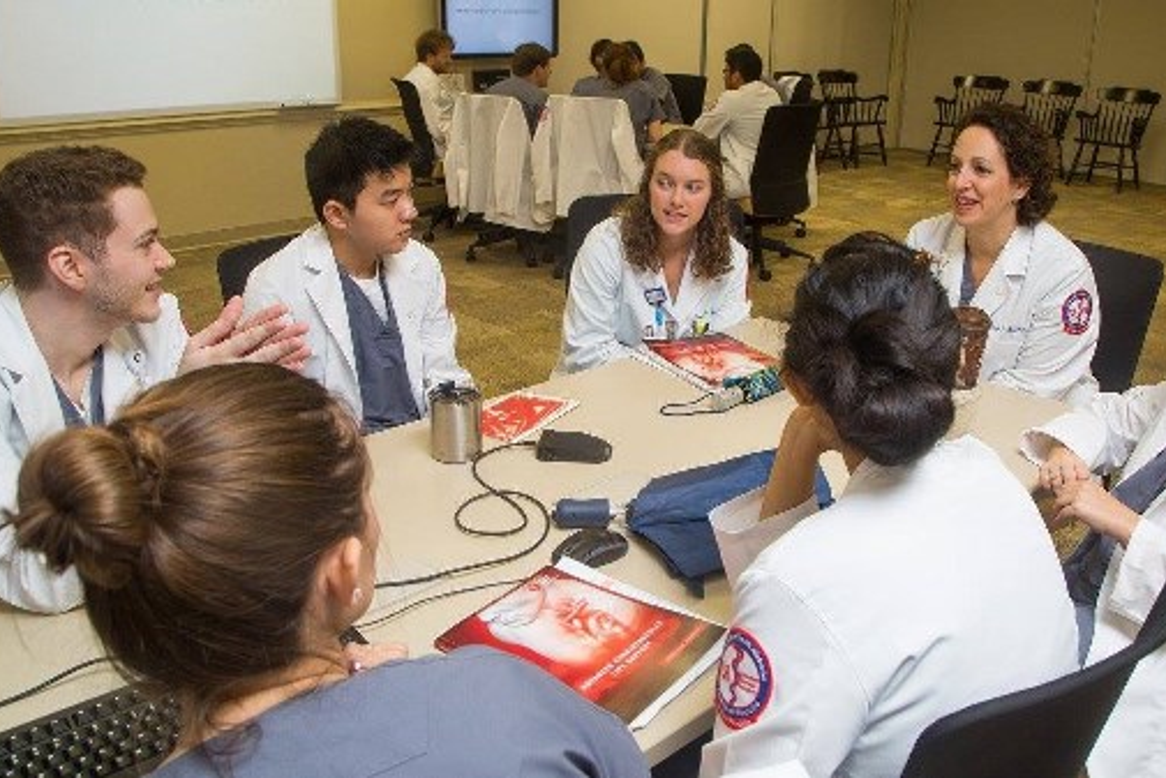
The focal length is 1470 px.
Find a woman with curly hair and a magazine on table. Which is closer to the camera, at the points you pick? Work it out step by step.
Woman with curly hair: pixel (1014, 257), depth ≈ 275.0 cm
Magazine on table: pixel (596, 638), depth ≈ 166.4 cm
Comparison: 166.4 < 275.0
Answer: magazine on table
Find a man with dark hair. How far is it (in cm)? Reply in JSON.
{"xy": [365, 278], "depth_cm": 256.8}
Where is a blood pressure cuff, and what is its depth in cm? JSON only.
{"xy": [693, 506], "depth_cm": 185.8}
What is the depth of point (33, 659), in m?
1.630
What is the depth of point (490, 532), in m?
1.915
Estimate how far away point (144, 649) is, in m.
1.201
